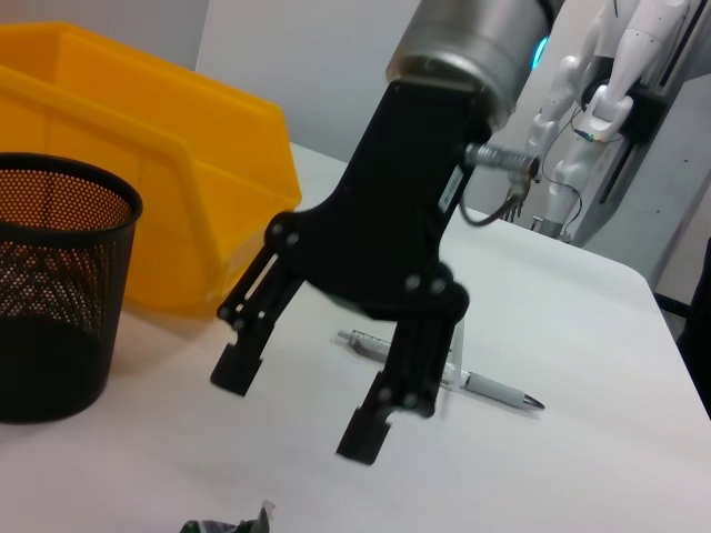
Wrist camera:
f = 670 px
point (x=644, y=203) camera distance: 1.960 metres
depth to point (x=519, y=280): 0.667 metres
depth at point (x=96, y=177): 0.346 metres
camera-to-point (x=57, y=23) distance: 0.504 metres
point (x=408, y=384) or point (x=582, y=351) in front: point (x=408, y=384)
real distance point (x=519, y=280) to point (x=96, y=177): 0.441 metres
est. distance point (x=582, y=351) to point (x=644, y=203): 1.559 metres
